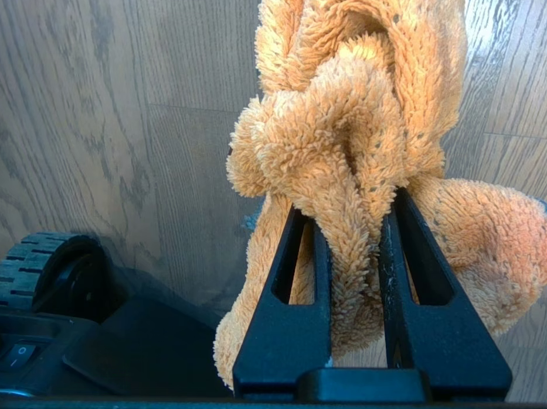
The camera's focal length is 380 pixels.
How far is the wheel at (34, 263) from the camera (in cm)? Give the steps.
True size ≈ 6.2 cm
Edge pixels: (19, 243), (52, 287)
Size in pixels = sqrt((52 - 19)^2 + (287 - 243)^2) = 55 px
Distance from the camera = focal length * true size / size in pixels = 380 * 6.2 / 55 = 42.8 cm
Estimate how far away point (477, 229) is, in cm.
12.3
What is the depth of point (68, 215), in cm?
49.3
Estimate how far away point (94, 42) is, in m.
0.399
